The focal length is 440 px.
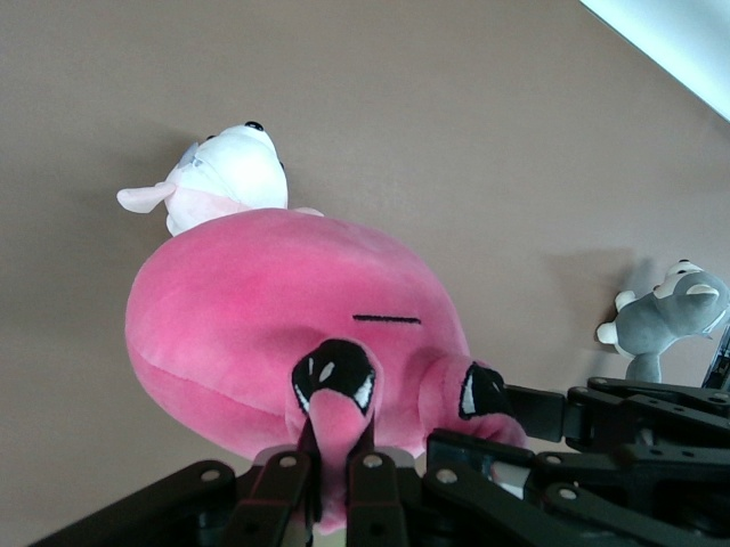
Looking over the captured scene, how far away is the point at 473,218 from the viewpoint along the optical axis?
0.645 meters

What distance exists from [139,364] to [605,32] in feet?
2.587

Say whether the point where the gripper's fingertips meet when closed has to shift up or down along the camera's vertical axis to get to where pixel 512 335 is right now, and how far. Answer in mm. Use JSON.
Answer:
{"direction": "down", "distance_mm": 32}

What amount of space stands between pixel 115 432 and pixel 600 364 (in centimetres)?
80.6

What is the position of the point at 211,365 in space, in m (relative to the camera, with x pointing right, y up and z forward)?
(-0.058, -0.032, 0.162)

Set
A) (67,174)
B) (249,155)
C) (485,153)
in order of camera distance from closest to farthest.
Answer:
(249,155), (67,174), (485,153)

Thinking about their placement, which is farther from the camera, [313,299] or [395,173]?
[395,173]

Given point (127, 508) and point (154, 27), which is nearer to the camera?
point (127, 508)

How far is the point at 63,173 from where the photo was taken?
1.430 feet

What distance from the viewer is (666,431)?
17.6 cm

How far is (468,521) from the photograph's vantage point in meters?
0.098

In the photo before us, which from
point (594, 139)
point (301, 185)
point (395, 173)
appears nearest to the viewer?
point (301, 185)

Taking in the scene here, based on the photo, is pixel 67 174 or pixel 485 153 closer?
pixel 67 174

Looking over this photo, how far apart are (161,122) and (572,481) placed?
19.08 inches

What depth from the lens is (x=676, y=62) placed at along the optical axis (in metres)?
0.722

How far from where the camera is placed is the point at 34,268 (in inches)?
17.41

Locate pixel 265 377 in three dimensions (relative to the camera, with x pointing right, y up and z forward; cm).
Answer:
(-3.7, -3.6, 15.9)

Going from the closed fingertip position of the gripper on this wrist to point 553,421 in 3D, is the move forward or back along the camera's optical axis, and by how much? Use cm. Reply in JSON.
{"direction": "forward", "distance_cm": 5.1}

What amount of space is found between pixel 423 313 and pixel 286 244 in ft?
0.206

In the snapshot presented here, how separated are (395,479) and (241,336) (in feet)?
0.267

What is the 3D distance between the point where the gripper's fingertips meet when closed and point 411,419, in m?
0.028

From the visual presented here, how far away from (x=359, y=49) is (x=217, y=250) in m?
0.437

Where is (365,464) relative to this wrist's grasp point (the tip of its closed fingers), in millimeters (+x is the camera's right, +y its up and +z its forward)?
(10, 13, -47)

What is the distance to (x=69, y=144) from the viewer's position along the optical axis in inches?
17.02

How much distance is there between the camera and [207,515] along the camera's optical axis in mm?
105

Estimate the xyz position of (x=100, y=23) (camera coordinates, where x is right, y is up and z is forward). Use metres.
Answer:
(-0.258, 0.246, 0.423)

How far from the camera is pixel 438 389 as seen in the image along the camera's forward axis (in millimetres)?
161
